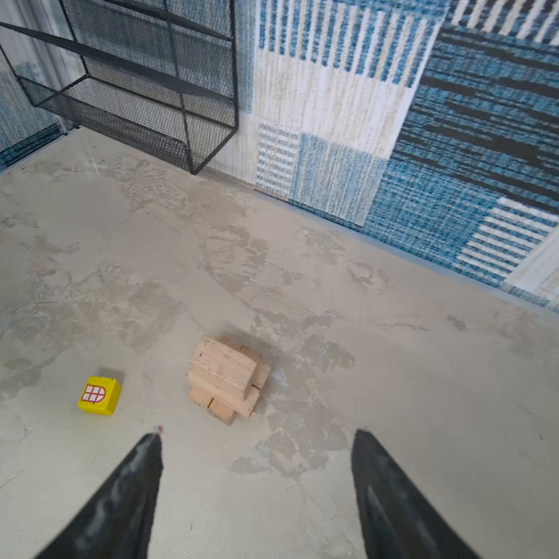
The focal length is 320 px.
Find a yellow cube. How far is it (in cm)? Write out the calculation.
Position in the image: (99, 397)
Edges: (84, 389), (117, 401)
Span in pixels = sqrt((117 - 84)^2 + (401 - 389)^2) = 35 px
True span ≈ 3.4 cm
Depth = focal length * true span / span in pixels = 320 * 3.4 / 35 = 31.1 cm
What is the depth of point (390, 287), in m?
0.430
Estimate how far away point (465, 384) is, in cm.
35.5
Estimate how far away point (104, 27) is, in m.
0.507
